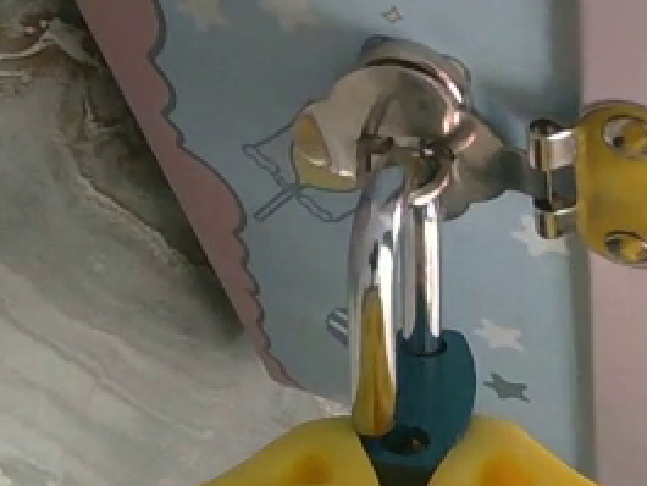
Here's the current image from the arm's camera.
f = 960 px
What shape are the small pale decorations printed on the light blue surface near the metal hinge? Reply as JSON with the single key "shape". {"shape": "star"}
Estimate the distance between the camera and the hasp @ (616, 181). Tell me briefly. 9.1 cm, roughly.
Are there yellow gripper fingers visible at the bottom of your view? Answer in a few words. Yes, at the bottom edge.
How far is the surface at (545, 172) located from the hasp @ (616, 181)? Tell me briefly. 0.7 cm or so.
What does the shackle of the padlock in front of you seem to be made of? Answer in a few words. Shiny metal
